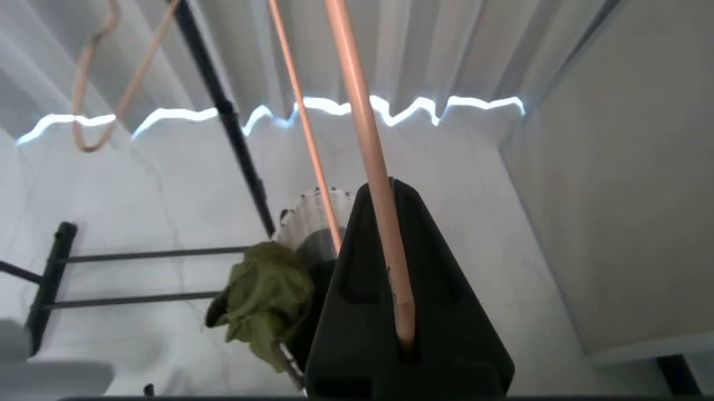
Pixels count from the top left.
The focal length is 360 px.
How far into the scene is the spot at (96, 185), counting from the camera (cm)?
About 126.1 cm.
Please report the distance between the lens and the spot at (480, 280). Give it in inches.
About 46.5 in.
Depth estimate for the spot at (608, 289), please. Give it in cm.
About 100.2 cm.
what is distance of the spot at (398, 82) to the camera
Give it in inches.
About 52.0 in.
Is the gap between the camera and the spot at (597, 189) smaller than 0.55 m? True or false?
False.
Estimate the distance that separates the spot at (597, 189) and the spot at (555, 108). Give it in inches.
About 12.6 in.
